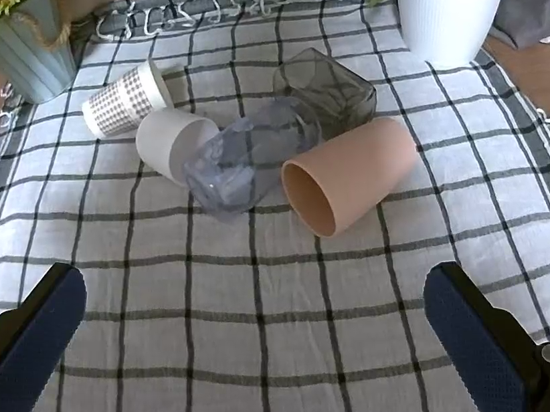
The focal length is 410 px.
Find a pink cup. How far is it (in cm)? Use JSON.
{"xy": [331, 184], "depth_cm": 30.3}
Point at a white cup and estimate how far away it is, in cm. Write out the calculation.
Position in the image: (171, 136)
Endpoints: (153, 169), (188, 113)
Size in pixels = sqrt((188 - 153)^2 + (169 - 113)^2) = 66 px
True size: about 6.2 cm
Distance from the camera = focal length * true size / size in pixels = 410 * 6.2 / 66 = 38.5 cm
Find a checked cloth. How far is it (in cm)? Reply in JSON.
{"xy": [253, 359], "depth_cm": 28.7}
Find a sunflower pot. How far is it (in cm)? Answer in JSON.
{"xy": [30, 48], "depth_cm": 46.3}
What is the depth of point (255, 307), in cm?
31.6
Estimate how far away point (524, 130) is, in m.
0.382
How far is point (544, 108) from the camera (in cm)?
40.5
